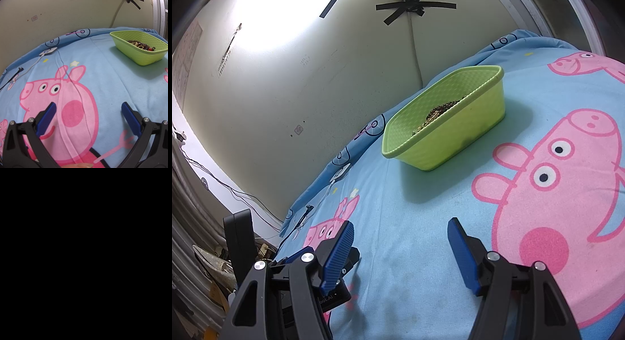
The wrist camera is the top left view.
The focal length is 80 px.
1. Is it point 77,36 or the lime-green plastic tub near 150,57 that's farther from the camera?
Point 77,36 is the farther one.
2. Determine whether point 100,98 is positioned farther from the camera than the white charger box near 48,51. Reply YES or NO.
NO
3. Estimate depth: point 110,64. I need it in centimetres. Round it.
It's roughly 18 centimetres from the lens.
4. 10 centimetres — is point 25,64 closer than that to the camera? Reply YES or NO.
NO
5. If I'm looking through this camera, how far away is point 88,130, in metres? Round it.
Somewhere near 0.10 metres.
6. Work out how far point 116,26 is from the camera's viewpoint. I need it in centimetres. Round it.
Point 116,26 sits about 32 centimetres away.
